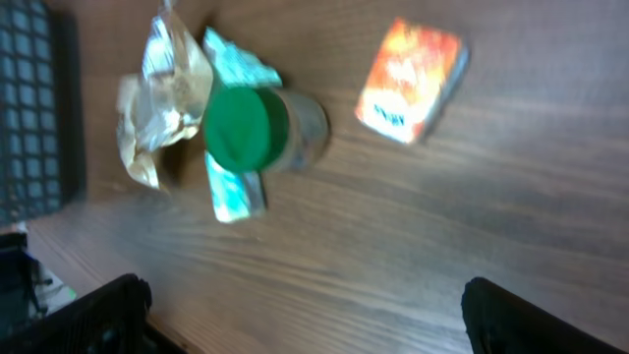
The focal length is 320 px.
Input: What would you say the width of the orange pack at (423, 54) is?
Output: 2.1 in
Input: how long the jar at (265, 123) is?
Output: 4.0 in
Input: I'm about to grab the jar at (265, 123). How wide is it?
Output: 2.3 in
